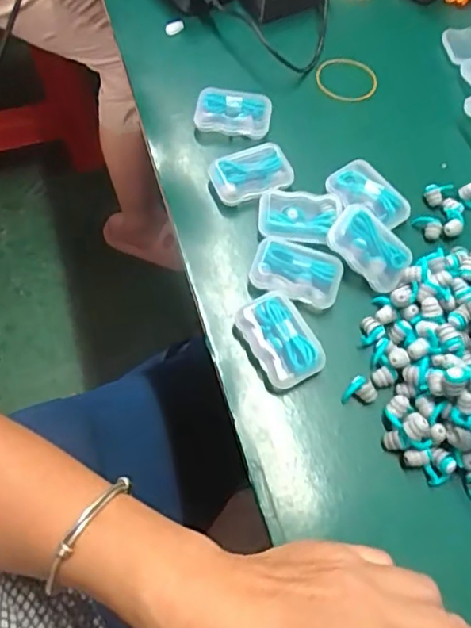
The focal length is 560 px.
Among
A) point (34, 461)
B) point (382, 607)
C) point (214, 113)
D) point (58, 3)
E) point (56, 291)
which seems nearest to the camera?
point (382, 607)

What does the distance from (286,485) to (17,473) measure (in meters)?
0.14

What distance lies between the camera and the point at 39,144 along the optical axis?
1.18m

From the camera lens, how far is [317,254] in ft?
1.17

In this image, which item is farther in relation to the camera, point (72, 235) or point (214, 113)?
point (72, 235)

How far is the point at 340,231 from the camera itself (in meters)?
0.35

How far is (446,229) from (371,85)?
13.9 cm

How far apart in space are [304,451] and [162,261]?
877 millimetres

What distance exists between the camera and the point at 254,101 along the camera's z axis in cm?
39.8

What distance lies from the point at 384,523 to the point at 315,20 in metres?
0.39

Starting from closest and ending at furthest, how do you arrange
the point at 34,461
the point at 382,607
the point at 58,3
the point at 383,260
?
the point at 382,607 → the point at 34,461 → the point at 383,260 → the point at 58,3

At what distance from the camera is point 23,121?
3.639 feet

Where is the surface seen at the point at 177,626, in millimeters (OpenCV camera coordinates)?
(-25, 132, 252)

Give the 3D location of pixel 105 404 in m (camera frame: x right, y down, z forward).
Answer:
(-0.115, 0.078, 0.497)

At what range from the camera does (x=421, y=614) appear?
25.6cm

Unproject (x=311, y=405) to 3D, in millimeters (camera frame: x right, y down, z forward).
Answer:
(44, 52, 336)

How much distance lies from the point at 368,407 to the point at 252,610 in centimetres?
13.3

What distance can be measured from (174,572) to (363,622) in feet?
0.27

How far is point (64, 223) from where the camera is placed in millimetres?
1200

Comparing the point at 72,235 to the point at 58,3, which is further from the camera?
the point at 72,235

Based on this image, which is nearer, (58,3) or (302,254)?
(302,254)

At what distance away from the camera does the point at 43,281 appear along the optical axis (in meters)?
1.16

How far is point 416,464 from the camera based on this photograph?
1.042ft
